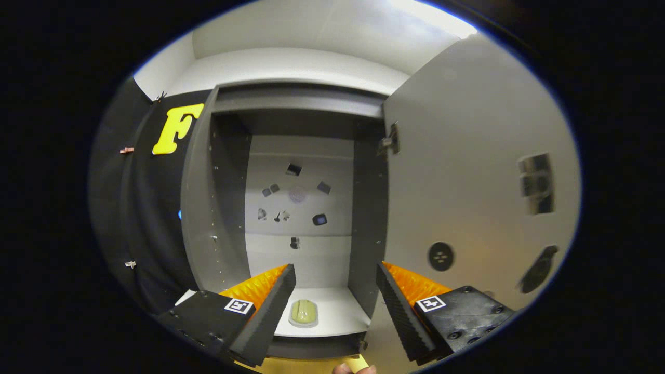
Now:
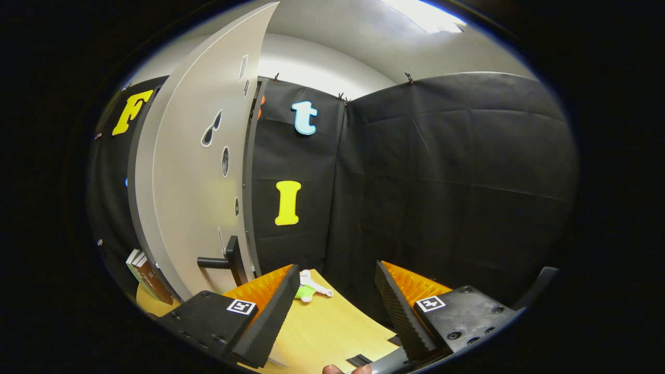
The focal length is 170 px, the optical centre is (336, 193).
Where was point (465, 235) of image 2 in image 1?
out of view
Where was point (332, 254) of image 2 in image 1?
hidden
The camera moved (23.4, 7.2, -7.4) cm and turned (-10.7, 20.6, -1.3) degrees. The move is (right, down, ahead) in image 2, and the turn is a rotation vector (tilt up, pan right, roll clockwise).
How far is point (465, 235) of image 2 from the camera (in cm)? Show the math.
Match in image 1: out of view, so can't triangulate
Depth ≈ 49.1 cm
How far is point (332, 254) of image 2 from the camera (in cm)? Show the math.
Match in image 1: hidden, so can't triangulate
Depth ≈ 105.7 cm
